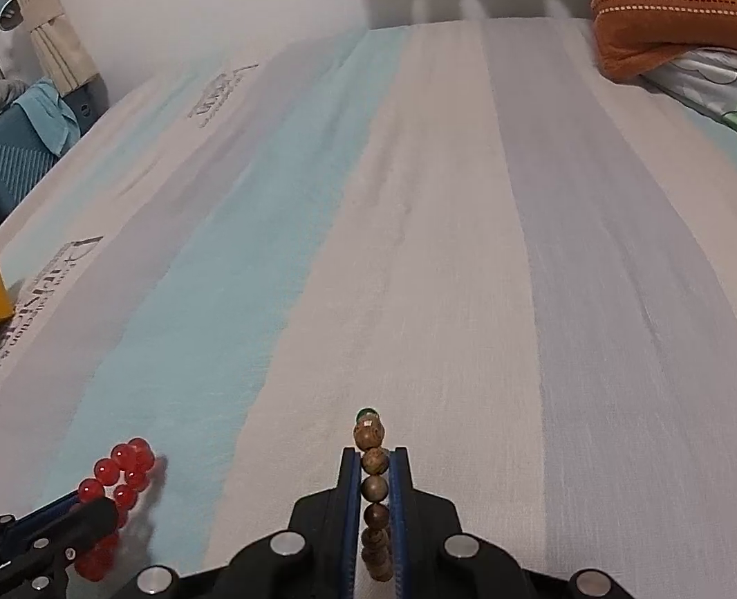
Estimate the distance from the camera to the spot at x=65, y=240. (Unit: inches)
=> 19.9 in
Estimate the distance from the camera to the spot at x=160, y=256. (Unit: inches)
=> 14.9 in
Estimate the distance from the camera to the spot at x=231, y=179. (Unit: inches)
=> 18.5 in
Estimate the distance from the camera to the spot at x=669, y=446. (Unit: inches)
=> 6.2 in
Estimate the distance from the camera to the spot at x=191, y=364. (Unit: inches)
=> 10.2 in
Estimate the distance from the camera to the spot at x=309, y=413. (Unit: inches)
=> 8.4 in
